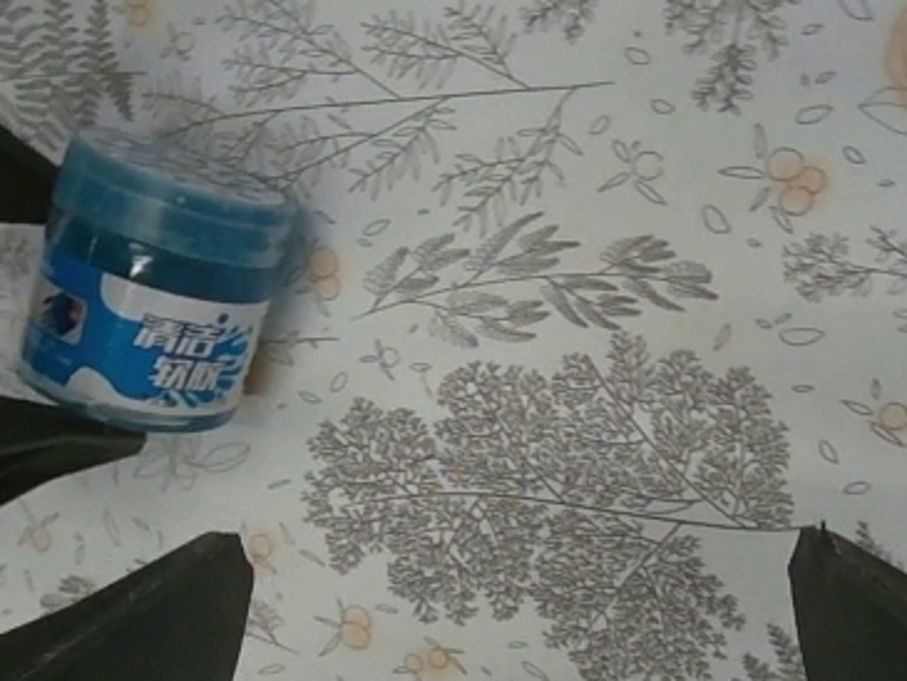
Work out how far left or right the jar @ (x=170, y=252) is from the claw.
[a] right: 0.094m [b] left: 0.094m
b
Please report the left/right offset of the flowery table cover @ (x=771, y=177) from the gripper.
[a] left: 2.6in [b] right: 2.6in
b
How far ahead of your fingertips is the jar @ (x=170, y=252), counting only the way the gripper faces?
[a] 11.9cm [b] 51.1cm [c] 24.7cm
a
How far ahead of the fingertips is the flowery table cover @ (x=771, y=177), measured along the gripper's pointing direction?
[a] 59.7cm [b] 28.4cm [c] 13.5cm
c
